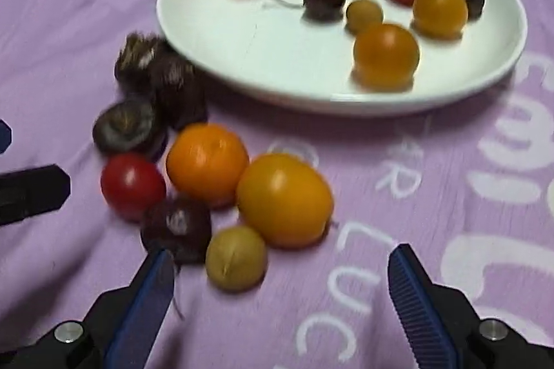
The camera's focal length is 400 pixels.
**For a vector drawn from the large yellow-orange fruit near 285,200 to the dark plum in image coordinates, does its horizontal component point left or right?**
Left

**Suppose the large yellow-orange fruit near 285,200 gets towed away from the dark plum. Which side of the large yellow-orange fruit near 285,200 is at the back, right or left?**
Left

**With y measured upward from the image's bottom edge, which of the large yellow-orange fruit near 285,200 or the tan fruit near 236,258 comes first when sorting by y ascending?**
The tan fruit

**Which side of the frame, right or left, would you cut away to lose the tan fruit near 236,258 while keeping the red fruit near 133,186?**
Right

